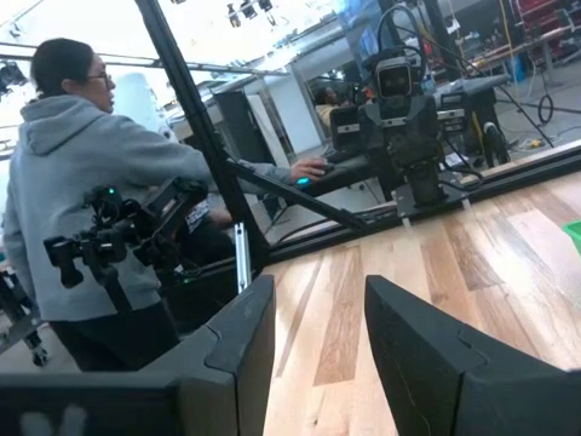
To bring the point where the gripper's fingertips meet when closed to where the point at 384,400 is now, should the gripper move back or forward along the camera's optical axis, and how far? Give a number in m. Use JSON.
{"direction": "forward", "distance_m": 0.243}

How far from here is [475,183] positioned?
2.423 ft

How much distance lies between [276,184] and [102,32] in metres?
3.75

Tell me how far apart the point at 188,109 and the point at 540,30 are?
4.45m

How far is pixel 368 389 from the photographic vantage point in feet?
1.22

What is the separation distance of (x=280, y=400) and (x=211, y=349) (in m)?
0.39

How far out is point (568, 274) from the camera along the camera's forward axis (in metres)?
0.42

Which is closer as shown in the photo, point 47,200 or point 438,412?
point 438,412

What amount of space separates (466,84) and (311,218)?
0.68m

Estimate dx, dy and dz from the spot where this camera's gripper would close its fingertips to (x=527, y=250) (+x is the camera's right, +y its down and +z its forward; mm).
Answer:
(286, 21, 383)

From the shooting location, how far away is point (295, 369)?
0.45 meters

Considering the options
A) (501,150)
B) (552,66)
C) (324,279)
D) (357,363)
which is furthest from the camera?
(552,66)

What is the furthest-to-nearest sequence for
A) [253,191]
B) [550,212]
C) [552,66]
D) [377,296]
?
[552,66] → [253,191] → [550,212] → [377,296]

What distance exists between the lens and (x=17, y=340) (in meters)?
3.08

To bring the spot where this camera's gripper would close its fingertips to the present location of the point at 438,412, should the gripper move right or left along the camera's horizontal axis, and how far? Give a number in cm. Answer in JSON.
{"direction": "right", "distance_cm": 1.7}

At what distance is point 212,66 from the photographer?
4363 mm

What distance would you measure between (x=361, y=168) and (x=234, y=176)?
52.8cm

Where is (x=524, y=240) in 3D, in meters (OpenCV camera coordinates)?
(0.306, 0.029, 0.517)

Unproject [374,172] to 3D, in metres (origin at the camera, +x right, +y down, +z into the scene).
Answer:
(0.251, -0.136, 1.184)

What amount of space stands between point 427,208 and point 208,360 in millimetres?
706

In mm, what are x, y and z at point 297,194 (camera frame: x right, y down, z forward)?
(12, -46, 775)

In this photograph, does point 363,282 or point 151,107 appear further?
point 151,107

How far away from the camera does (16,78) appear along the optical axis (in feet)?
13.87

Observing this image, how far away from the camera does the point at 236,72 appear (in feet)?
14.42

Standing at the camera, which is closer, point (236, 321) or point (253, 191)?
point (236, 321)

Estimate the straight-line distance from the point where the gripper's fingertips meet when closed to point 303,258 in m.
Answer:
0.69

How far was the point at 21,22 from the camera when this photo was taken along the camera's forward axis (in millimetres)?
3527
